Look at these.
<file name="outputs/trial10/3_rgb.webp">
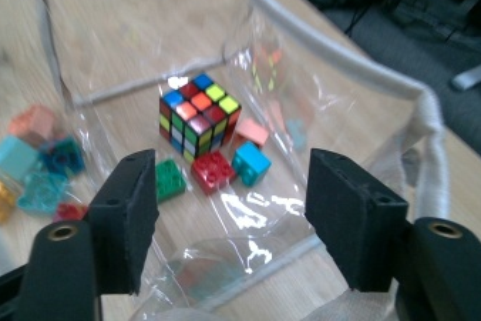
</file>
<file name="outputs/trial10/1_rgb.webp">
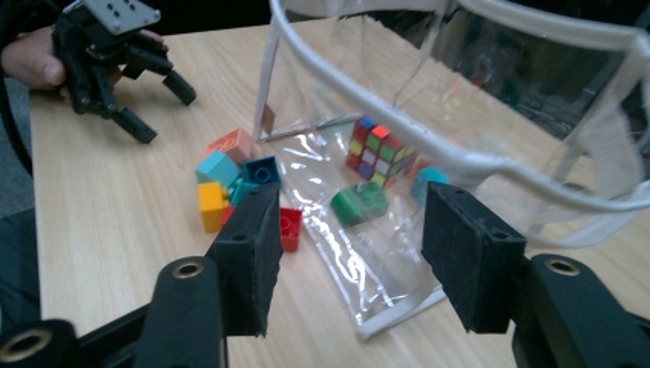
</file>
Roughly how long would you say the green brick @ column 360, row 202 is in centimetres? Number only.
5.3
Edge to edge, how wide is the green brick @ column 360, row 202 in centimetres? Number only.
3.5
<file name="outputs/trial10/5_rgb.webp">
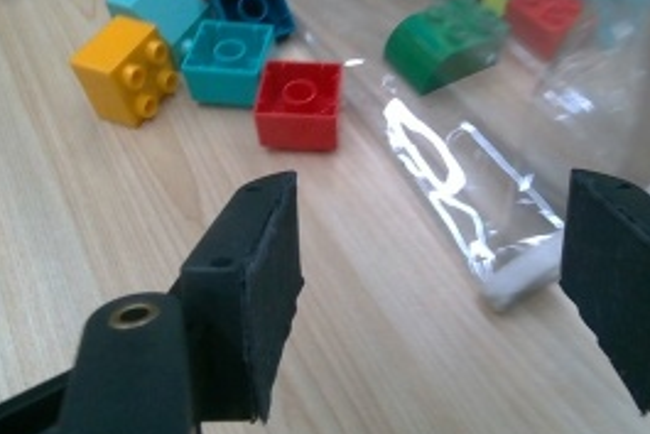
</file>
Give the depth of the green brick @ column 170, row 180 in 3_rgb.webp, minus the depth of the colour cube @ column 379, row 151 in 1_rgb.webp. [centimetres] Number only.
-4.9
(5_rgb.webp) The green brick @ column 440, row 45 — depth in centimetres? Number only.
23.6
